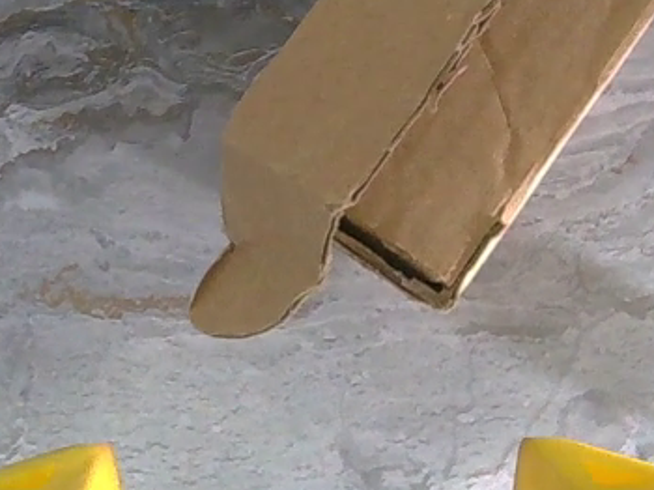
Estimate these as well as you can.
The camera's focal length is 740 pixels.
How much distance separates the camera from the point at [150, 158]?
approximately 305 mm
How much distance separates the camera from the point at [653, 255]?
approximately 315 mm
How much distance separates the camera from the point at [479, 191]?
approximately 153 mm
